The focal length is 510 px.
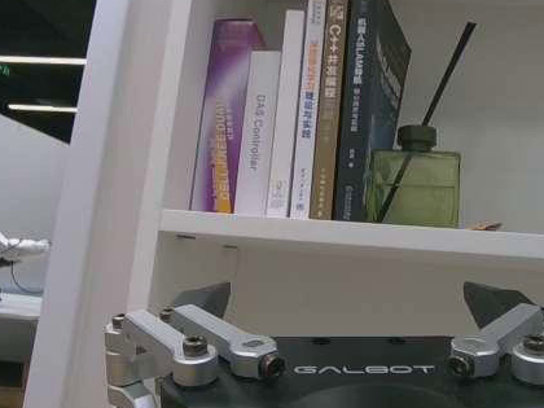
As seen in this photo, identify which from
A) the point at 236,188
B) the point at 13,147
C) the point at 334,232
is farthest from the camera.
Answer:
the point at 13,147

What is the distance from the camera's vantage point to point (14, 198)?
4547mm

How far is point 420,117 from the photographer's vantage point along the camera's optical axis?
2.088 feet

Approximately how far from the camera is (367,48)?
0.472 meters

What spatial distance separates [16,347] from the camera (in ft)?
13.305

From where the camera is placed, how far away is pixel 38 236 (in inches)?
184.74

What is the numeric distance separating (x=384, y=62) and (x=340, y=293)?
0.917 feet

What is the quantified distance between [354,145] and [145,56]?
42.3 cm

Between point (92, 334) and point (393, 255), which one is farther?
point (92, 334)

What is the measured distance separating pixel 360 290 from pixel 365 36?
30.4 cm

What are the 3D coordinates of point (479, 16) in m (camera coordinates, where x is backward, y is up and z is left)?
(-0.635, 0.247, -0.273)

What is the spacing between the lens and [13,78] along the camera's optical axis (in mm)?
6724

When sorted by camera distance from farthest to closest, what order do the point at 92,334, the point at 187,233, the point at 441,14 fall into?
the point at 92,334, the point at 441,14, the point at 187,233

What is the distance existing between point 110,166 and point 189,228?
0.359 m

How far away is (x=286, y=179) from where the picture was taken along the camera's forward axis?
46.9cm

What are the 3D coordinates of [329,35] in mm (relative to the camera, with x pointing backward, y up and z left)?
(-480, 162, -55)

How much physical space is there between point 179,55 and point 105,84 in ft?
1.102

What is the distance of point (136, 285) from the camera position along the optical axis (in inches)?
16.79

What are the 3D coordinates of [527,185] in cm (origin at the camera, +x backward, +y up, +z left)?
(-59.7, 2.2, -31.3)

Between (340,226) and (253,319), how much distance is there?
285mm

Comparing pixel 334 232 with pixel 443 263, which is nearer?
pixel 334 232

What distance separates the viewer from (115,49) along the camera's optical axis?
29.54 inches

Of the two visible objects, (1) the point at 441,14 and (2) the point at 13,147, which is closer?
(1) the point at 441,14
